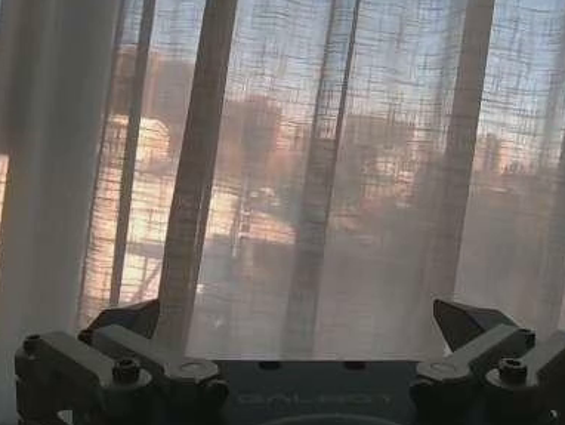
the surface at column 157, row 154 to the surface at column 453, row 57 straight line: 29 centimeters
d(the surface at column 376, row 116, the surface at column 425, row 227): 11 centimeters
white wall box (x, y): No white wall box in this image
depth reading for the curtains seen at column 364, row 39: 54 centimeters
